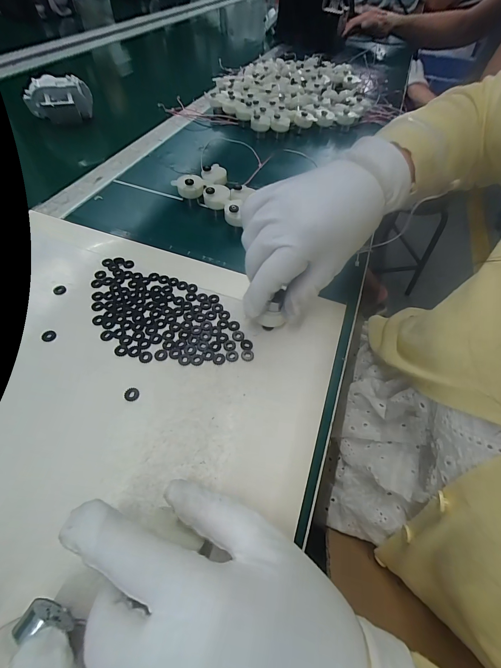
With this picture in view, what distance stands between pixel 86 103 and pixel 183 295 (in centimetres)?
43.3

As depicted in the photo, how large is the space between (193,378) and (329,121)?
19.99 inches

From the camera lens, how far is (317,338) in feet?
0.864

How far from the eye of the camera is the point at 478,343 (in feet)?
0.585

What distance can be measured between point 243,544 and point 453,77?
2.007 m

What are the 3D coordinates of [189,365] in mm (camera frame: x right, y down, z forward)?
(-51, 26, 240)

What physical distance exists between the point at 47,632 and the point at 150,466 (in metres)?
0.084

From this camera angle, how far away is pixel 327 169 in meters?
0.212

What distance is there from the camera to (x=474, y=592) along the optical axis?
167 mm

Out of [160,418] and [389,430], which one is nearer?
[160,418]

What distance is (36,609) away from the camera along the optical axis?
0.139 m

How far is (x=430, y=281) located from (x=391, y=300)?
0.552 feet

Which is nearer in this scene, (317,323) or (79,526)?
(79,526)

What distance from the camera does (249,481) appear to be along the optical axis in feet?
0.629

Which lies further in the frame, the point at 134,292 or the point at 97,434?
the point at 134,292

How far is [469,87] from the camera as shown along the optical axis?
0.270 metres

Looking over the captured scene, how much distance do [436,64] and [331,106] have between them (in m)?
1.282

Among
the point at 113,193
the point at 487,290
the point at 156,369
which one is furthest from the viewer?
the point at 113,193

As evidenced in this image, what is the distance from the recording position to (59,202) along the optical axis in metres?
0.354

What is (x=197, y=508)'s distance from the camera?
0.523ft

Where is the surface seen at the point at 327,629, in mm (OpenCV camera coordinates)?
(33, 126, 123)

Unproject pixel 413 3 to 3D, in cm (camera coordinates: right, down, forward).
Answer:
(75.9, -153.8, 134.1)

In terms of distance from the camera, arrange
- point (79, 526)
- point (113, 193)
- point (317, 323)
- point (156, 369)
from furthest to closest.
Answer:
1. point (113, 193)
2. point (317, 323)
3. point (156, 369)
4. point (79, 526)
